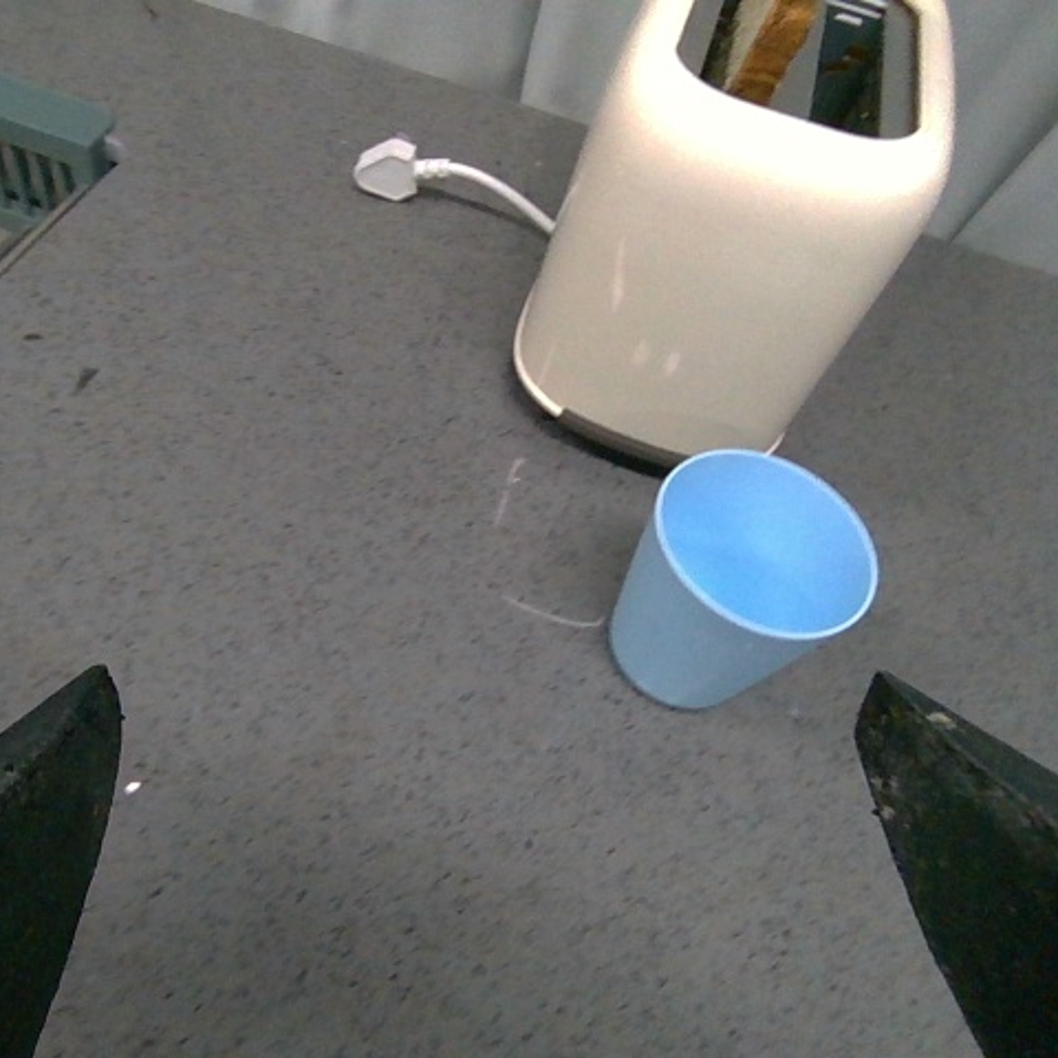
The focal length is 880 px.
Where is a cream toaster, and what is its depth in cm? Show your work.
Position in the image: (752, 221)
Opposite edges: (583, 151), (895, 268)
Apparent span = √((895 − 583)² + (268 − 151)²) = 333 px
Real span ≈ 12.4 cm
Distance = focal length × real span ÷ apparent span = 880 × 12.4 ÷ 333 = 32.8 cm
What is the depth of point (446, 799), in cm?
31.6
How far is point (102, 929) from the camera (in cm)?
27.7
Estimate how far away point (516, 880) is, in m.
0.303
